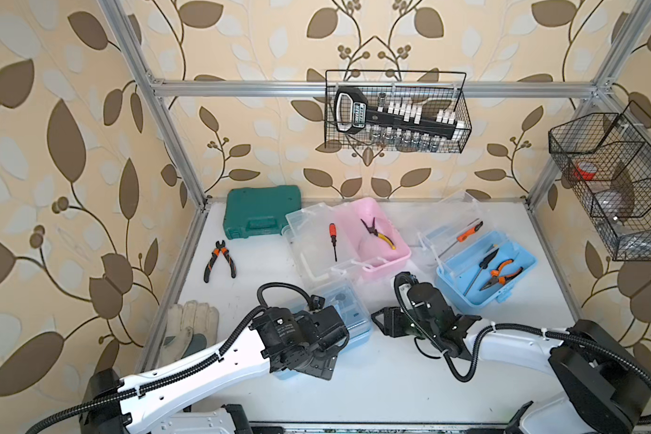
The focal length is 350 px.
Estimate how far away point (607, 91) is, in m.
0.90
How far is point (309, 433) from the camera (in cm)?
77.4
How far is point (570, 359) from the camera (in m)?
0.46
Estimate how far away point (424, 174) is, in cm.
117.1
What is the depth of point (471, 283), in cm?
100.6
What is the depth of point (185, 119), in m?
1.03
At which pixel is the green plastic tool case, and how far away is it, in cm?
(249, 210), 114.4 cm
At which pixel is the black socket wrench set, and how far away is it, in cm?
(392, 127), 88.2 cm
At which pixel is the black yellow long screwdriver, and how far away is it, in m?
(483, 264), 1.041 m
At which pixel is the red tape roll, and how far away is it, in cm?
(585, 170), 82.0 cm
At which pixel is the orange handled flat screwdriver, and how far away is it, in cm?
(469, 232), 100.4 cm
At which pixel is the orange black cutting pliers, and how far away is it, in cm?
(221, 247), 108.5 cm
